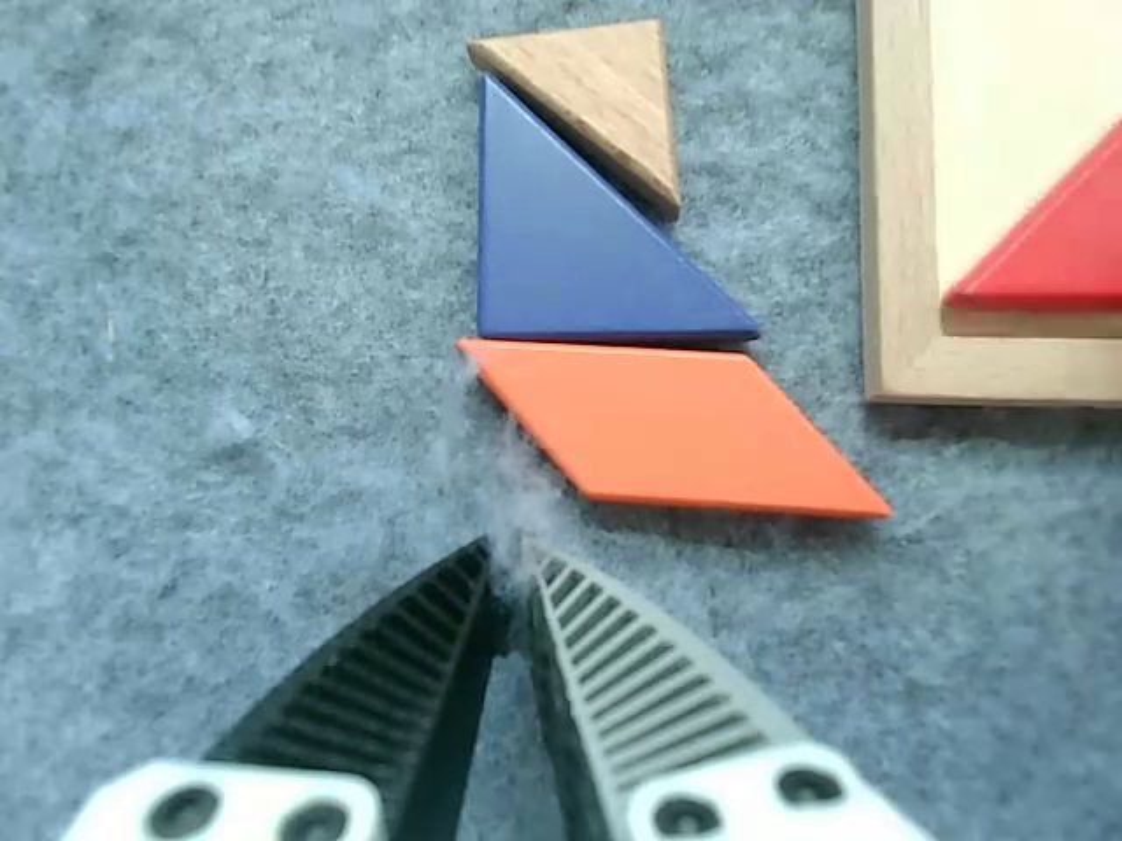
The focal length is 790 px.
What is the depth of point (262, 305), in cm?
14.1
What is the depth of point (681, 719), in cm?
8.6
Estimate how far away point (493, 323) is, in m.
0.13
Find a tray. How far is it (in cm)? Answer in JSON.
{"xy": [894, 211], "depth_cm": 12.9}
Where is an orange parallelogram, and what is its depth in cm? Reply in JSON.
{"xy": [677, 430], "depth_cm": 12.5}
